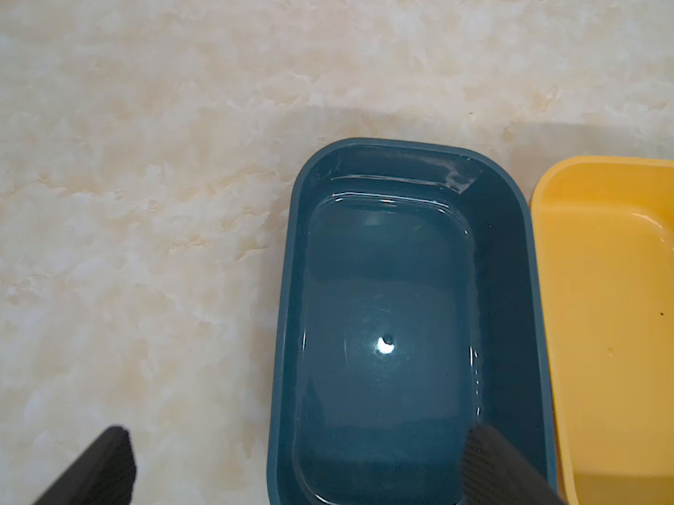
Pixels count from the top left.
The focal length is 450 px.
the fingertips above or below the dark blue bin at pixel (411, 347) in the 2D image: below
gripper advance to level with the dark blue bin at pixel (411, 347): 18.8 centimetres
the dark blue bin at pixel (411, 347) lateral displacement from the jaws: right 8.1 centimetres
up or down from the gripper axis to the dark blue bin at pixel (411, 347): down
